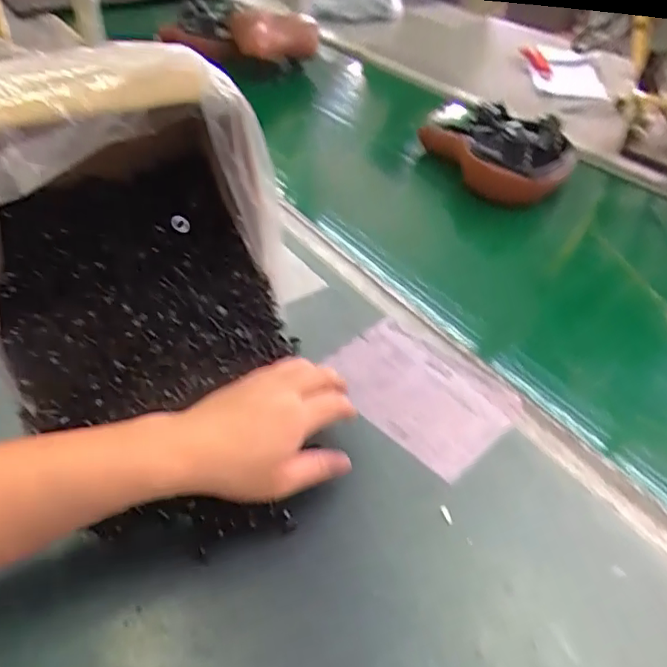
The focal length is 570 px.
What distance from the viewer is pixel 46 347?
528 mm

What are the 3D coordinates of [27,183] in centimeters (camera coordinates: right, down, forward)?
(-21.0, -10.3, 38.9)

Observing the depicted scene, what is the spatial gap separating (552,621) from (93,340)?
0.446 m

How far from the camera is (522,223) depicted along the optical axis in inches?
37.44

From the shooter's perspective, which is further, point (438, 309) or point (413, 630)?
point (438, 309)

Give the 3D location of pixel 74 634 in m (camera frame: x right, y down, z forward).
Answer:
(-0.181, 0.210, 0.396)

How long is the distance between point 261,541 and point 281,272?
31.4 cm

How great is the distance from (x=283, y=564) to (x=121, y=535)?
0.132 metres

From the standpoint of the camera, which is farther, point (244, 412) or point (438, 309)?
point (438, 309)

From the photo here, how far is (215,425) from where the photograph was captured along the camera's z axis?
0.397 m

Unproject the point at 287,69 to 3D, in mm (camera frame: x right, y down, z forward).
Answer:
(-99, -565, 1213)

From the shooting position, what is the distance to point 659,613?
40.1 centimetres

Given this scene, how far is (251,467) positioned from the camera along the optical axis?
398 millimetres

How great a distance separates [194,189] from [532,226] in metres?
0.622

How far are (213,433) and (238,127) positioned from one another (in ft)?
0.915

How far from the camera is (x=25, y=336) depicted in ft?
1.752

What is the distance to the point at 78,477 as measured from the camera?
368mm

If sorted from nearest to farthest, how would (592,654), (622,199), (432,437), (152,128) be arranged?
(592,654) → (152,128) → (432,437) → (622,199)

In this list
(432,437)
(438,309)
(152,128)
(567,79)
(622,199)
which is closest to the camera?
(152,128)

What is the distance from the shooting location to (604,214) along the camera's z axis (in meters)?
1.053

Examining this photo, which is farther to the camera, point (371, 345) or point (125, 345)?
point (371, 345)

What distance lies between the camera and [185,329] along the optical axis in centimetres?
54.4

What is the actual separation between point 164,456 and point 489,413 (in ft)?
0.993
